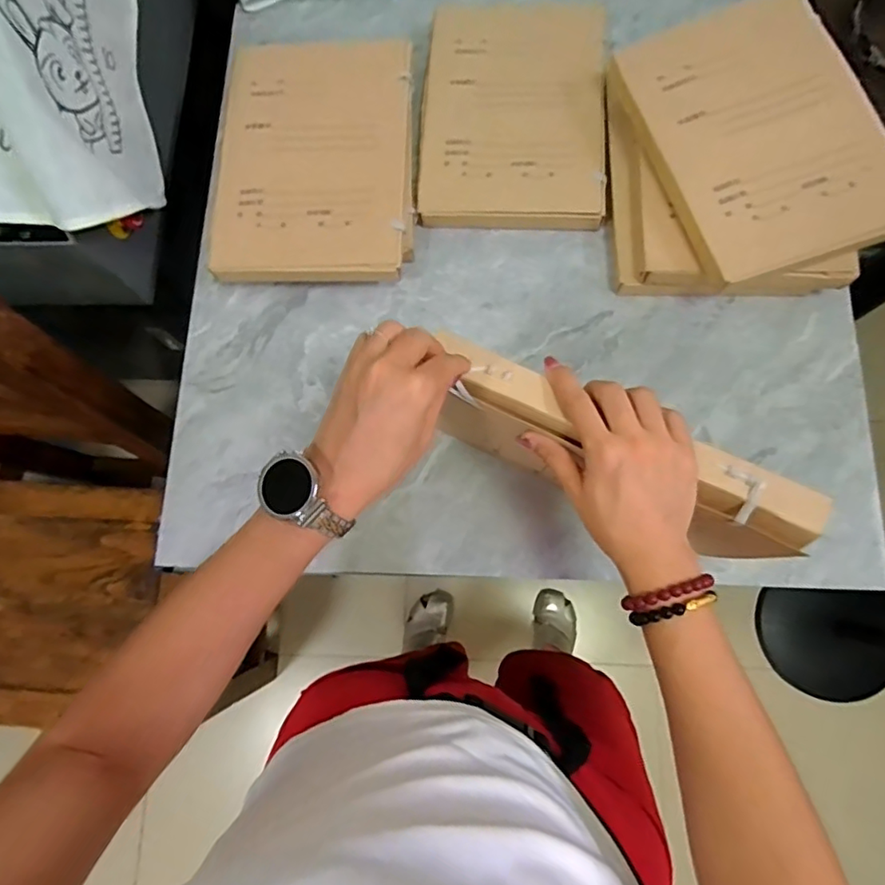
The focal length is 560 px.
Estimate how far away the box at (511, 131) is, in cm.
71.3
